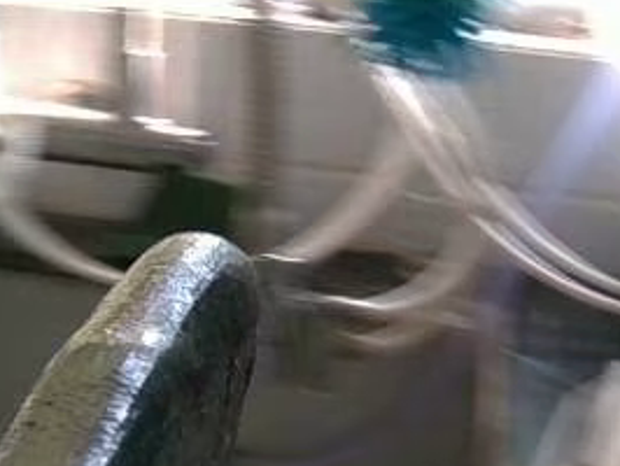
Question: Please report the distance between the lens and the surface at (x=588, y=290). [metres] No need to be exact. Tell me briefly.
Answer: The distance between the lens and the surface at (x=588, y=290) is 0.43 m.

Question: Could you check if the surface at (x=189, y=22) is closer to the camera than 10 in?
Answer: nope

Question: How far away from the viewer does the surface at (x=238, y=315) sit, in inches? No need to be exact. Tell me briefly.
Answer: The depth of the surface at (x=238, y=315) is 4 in.

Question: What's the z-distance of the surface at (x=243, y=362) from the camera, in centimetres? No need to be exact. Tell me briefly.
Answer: From where the picture was taken, the surface at (x=243, y=362) is about 9 cm away.

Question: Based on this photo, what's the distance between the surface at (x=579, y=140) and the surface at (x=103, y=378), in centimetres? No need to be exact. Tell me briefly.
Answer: Measured point to point, the surface at (x=579, y=140) and the surface at (x=103, y=378) are 43 cm apart.

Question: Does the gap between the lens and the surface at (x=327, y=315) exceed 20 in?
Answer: nope

